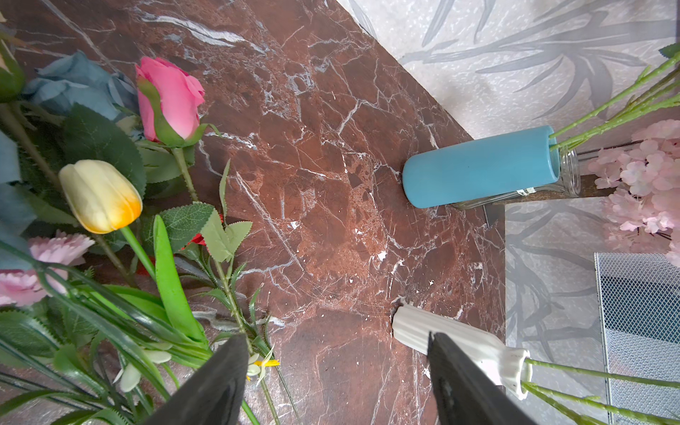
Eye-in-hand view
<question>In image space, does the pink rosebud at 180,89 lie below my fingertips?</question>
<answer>no</answer>
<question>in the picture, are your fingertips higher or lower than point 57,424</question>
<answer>higher</answer>
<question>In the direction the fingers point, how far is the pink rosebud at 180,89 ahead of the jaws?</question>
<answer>13.4 centimeters</answer>
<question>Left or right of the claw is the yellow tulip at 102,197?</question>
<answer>left</answer>
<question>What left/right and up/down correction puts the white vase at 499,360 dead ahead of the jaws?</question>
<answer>20.1 centimeters right, 20.2 centimeters down</answer>
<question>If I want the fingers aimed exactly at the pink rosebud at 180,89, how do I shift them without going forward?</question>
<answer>11.8 centimeters left, 8.4 centimeters up</answer>
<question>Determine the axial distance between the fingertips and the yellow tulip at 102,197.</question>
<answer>7.3 centimeters</answer>
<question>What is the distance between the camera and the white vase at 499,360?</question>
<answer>29.7 centimeters</answer>
